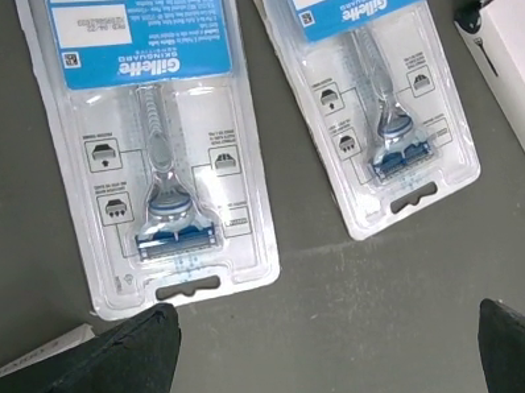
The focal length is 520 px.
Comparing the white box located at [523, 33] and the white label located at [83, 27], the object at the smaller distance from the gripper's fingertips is the white label.
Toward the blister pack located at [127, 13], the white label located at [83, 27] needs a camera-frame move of 1.8 cm right, 0.9 cm up and 0.6 cm forward.
